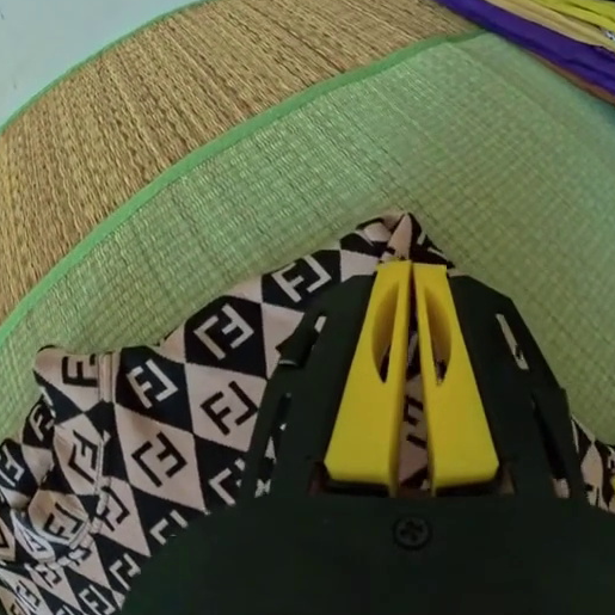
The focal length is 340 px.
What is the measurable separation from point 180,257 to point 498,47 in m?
0.403

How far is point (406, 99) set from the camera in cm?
25.7

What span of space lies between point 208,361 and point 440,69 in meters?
0.330

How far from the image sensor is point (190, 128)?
26.8 cm

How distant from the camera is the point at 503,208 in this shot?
0.714ft

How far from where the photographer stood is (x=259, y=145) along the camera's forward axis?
0.833 feet

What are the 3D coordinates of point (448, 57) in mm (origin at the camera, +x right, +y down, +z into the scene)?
(131, -263, 270)

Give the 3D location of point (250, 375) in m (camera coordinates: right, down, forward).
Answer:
(-0.034, 0.039, 0.199)

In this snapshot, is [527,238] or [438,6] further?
[438,6]

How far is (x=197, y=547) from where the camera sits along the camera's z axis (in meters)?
0.054

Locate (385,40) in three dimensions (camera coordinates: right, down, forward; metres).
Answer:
(0.064, -0.288, 0.286)

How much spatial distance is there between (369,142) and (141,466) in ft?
0.905

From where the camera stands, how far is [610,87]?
0.206 metres

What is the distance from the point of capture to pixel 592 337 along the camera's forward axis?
0.596 feet

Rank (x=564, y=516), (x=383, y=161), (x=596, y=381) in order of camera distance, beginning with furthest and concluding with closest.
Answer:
1. (x=383, y=161)
2. (x=596, y=381)
3. (x=564, y=516)

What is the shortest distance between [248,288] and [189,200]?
9.7 centimetres

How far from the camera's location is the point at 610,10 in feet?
0.504

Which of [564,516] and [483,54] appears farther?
[483,54]

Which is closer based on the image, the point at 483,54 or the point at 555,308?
the point at 555,308

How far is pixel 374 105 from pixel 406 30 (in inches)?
5.89

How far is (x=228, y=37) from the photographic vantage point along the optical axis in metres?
0.305

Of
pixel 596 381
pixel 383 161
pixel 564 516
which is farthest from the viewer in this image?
pixel 383 161

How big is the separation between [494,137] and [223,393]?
289 mm
